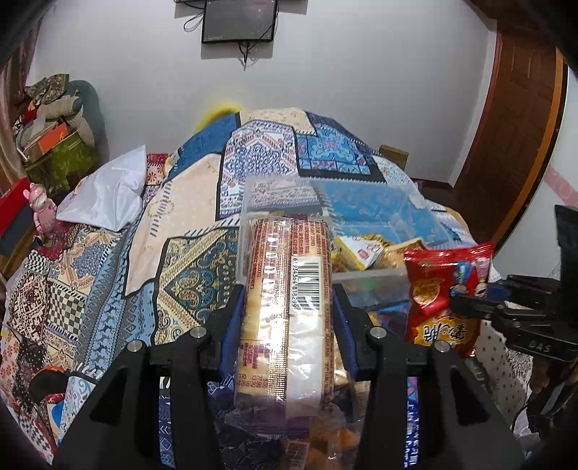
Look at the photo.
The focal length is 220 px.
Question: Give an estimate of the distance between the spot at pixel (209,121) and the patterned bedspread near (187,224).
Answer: 45.4 inches

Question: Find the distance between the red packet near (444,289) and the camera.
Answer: 5.8 inches

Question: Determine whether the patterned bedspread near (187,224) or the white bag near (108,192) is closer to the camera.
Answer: the patterned bedspread

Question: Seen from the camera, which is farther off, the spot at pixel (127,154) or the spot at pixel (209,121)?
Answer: the spot at pixel (209,121)

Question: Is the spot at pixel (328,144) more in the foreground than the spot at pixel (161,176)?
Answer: yes

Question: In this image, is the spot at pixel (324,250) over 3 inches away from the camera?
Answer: yes

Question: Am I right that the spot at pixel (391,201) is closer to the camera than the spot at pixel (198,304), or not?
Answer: no

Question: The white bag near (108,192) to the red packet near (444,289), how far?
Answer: 35.5 inches

